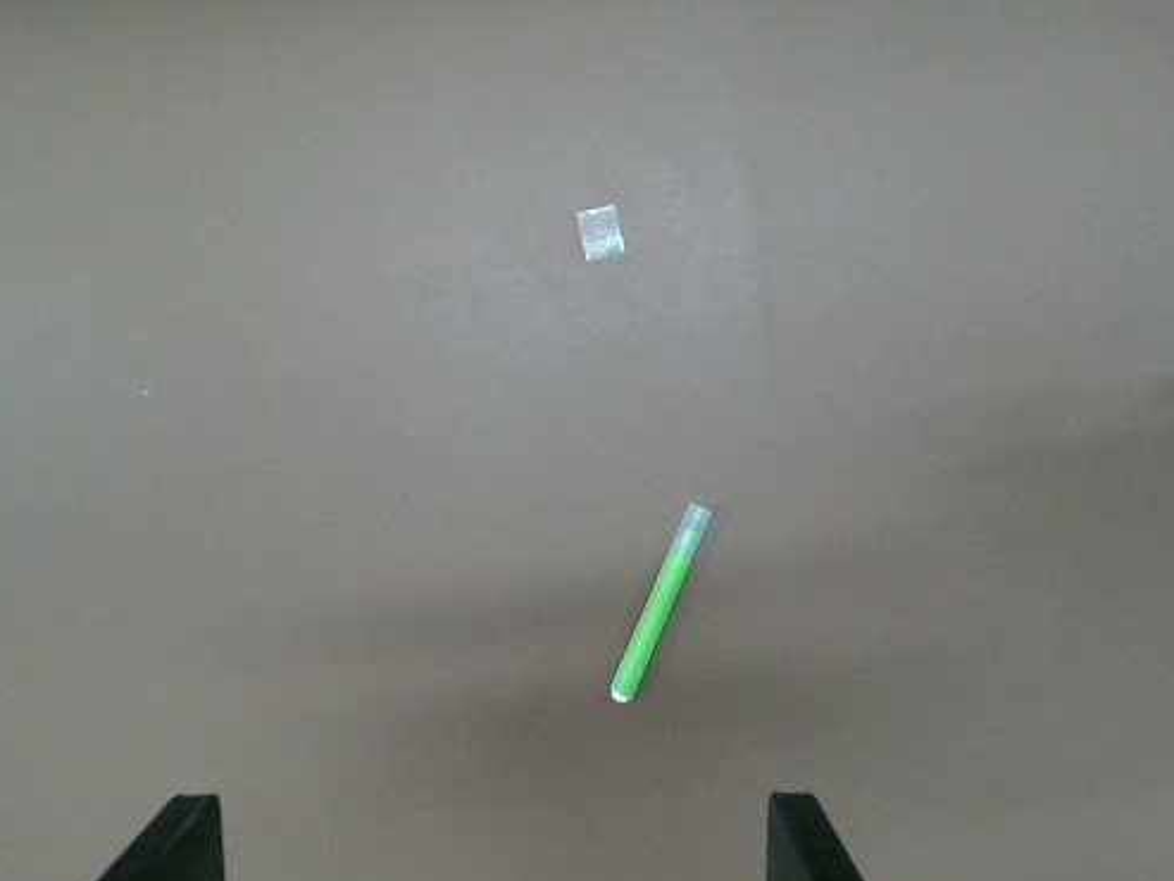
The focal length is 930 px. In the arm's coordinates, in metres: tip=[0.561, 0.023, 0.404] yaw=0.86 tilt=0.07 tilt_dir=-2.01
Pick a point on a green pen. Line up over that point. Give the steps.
Green pen: pixel (682, 551)
Spot straight below the gripper: (587, 492)
Gap right in the image ≈ 0.058 m
Gap up in the image ≈ -0.036 m
Image right, in the arm's axes = (cos(yaw), sin(yaw)) = (cos(0.86), sin(0.86)) = (0.652, 0.758)
Image up, in the arm's axes = (-sin(yaw), cos(yaw)) = (-0.758, 0.652)
Move = gap right · image right + gap up · image up = 0.058 · (0.652, 0.758) + (-0.036) · (-0.758, 0.652) = (0.065, 0.020) m
Target = tip + move = (0.561, 0.023) + (0.065, 0.020) = (0.626, 0.043) m
Distance to move = √(0.065² + 0.020²) = 0.068 m
Already lined up (within 0.02 m)? 0.068 ≥ 0.02, so no
